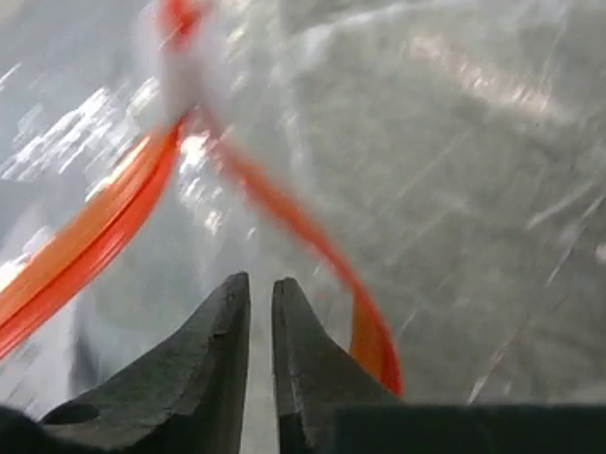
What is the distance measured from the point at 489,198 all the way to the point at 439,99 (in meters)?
0.04

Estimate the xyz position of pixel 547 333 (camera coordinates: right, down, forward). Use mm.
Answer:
(77, 34, 214)

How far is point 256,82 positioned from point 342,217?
6.5 cm

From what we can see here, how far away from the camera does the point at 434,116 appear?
0.22 metres

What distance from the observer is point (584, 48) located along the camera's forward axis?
18.2 centimetres

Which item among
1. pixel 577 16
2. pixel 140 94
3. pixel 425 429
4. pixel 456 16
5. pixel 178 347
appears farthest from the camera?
pixel 140 94

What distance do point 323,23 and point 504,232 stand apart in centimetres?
9.7

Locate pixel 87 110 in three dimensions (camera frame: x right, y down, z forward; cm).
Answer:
(-11.8, -6.4, 36.4)

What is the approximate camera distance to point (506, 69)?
7.81 inches

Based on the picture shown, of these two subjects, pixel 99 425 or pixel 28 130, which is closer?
pixel 99 425

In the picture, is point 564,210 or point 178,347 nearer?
point 178,347

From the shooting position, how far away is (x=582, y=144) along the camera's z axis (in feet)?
0.62

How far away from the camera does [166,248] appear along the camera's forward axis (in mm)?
343

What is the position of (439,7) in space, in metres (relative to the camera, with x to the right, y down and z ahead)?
(0.042, -0.068, 0.207)

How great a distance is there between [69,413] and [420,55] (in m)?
0.17

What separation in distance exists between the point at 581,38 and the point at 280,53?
114 mm

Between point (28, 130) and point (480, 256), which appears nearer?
point (480, 256)

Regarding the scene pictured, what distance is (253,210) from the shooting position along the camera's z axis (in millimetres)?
294

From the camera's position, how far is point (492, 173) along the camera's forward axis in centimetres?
21.1

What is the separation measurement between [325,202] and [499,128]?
80mm

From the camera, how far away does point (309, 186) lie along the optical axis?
0.27m

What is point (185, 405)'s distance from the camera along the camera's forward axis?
79mm

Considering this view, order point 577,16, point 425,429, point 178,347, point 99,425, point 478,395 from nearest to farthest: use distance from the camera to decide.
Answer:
1. point 425,429
2. point 99,425
3. point 178,347
4. point 577,16
5. point 478,395
